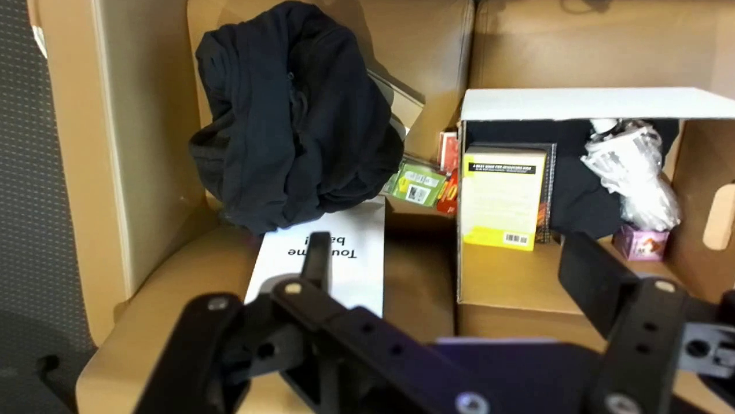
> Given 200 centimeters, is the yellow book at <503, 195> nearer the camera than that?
Yes
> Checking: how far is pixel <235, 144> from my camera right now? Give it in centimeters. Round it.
68
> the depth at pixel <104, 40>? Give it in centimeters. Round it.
63
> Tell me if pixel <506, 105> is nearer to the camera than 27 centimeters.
No
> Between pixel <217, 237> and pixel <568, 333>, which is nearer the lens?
pixel <568, 333>
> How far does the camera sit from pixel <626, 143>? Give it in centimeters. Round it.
70
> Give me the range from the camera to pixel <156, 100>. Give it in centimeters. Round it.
76
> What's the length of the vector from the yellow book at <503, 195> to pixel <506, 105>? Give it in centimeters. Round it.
19
